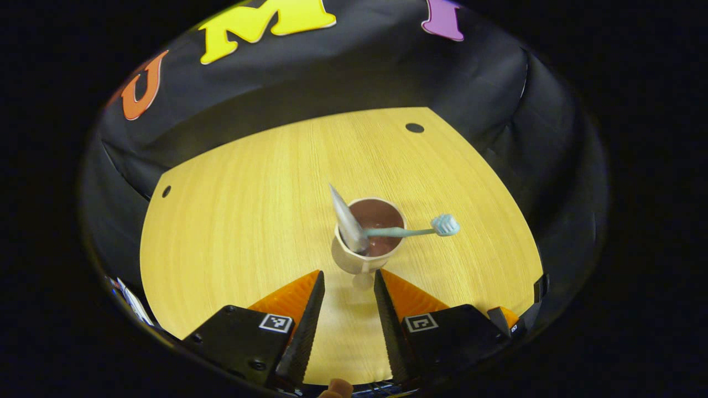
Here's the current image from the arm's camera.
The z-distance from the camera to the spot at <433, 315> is 64mm.
